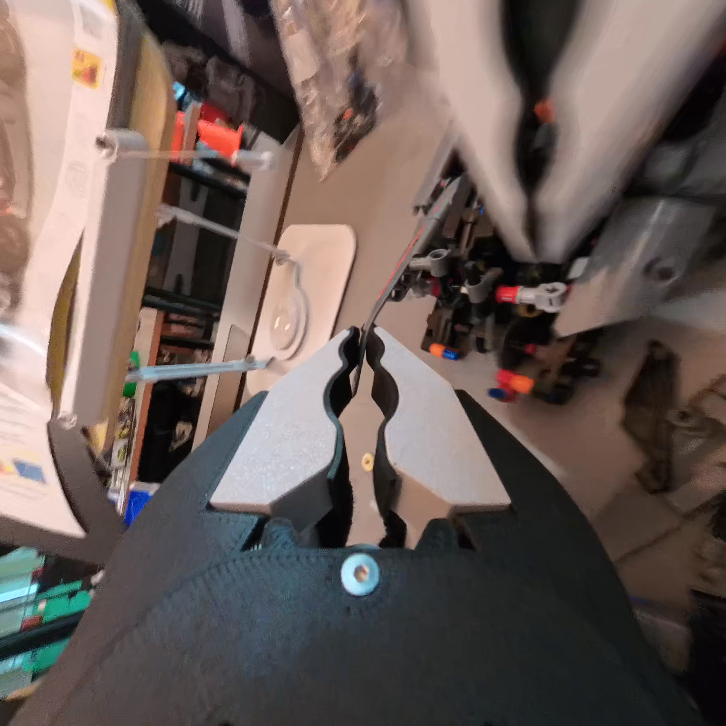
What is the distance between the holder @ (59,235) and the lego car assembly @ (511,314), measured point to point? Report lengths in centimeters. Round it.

27 cm

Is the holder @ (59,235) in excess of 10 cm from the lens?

yes

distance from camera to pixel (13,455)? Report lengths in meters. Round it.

0.27 m

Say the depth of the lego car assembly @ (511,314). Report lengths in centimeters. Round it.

14 cm

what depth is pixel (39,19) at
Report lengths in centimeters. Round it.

17 cm

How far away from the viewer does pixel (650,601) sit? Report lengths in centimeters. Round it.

12 cm

